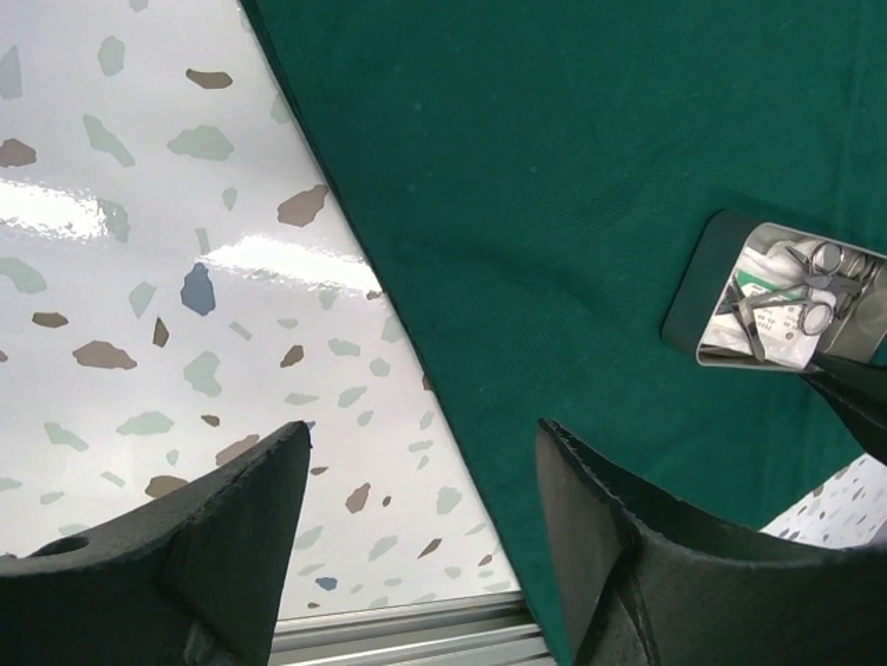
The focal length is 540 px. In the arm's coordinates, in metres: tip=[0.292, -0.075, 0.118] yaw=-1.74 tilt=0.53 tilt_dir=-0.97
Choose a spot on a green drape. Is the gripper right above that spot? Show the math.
Green drape: at (531, 158)
Spot straight below the gripper: (334, 288)
Gap right in the picture ≈ 0.093 m
Gap up in the picture ≈ 0.049 m
Picture right, in the arm's axes = (cos(yaw), sin(yaw)) = (cos(-1.74), sin(-1.74)) = (-0.168, -0.986)
Picture up, in the arm's axes = (-sin(yaw), cos(yaw)) = (0.986, -0.168)
Move = gap right × picture right + gap up × picture up = 0.093 × (-0.168, -0.986) + 0.049 × (0.986, -0.168) = (0.033, -0.100) m
Target = tip + move = (0.292, -0.075) + (0.033, -0.100) = (0.325, -0.175) m
Length of the move = √(0.033² + (-0.100)²) = 0.105 m
Lined up (within 0.02 m)? 0.105 ≥ 0.02, so no
